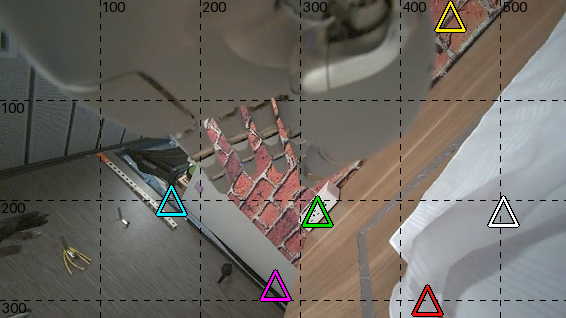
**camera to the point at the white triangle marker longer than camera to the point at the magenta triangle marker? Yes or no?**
No.

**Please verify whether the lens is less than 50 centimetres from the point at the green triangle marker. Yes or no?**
No.

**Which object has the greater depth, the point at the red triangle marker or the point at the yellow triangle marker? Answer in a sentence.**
The more distant is the point at the yellow triangle marker.

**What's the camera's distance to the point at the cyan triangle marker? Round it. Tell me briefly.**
177 centimetres.

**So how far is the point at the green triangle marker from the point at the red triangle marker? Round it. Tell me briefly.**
About 42 centimetres, straight-line.

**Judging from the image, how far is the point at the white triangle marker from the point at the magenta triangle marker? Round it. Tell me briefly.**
~185 centimetres

